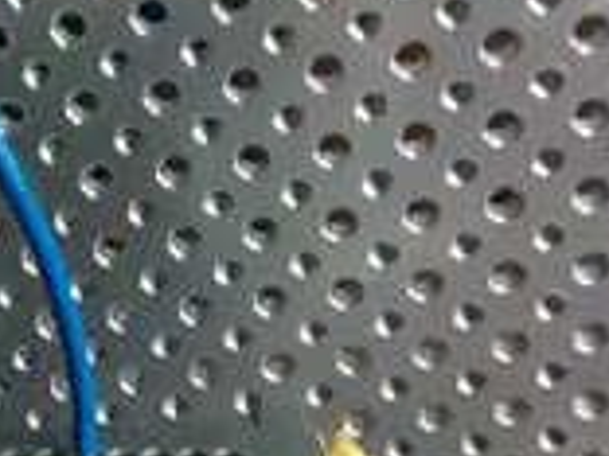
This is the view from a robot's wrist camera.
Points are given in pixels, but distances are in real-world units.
distance from point (x=302, y=263) to point (x=220, y=263) is roughly 2 centimeters
The distance between the lens and point (x=470, y=72) is 29 centimeters.
The estimated depth of point (x=220, y=263) from the camera is 31 centimeters.
From the lens, point (x=13, y=228) is about 31 centimeters away.
The distance between the lens and point (x=91, y=208) is 30 centimeters.
The estimated depth of point (x=302, y=263) from the camera is 32 centimeters.
The photo places point (x=29, y=122) at a depth of 30 centimeters.
